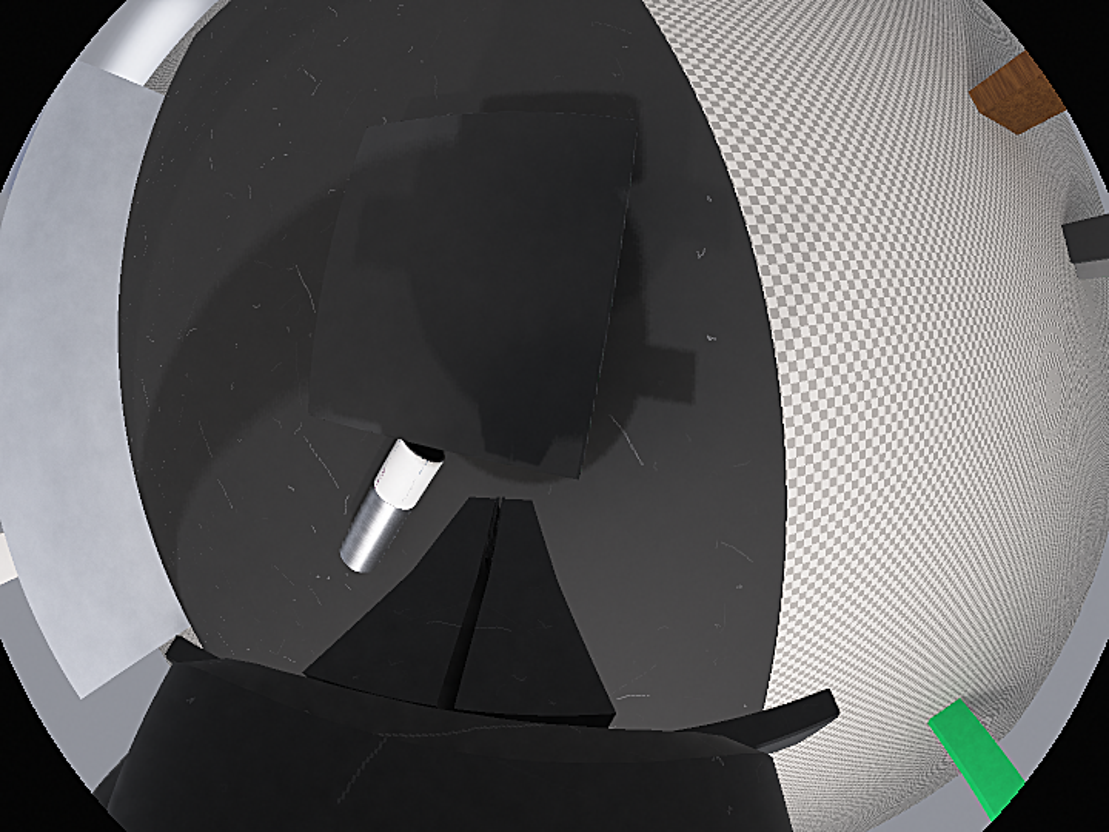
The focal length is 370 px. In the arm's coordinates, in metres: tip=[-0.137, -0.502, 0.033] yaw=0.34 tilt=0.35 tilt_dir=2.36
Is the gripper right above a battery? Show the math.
Battery: pixel (388, 503)
Where the gripper would land: (533, 466)
Offset right in the picture ≈ -0.049 m
Offset up in the picture ≈ -0.013 m
Picture right, in the arm's axes = (cos(yaw), sin(yaw)) = (cos(0.34), sin(0.34)) = (0.943, 0.333)
Picture up, in the arm's axes = (-sin(yaw), cos(yaw)) = (-0.333, 0.943)
Move = offset right · picture right + offset up · picture up = -0.049 · (0.943, 0.333) + (-0.013) · (-0.333, 0.943) = (-0.042, -0.029) m
Goal = tip + move = (-0.137, -0.502) + (-0.042, -0.029) = (-0.179, -0.531) m
Distance to move = √((-0.042)² + (-0.029)²) = 0.051 m
Lined up (within 0.02 m)? 0.051 ≥ 0.02, so no
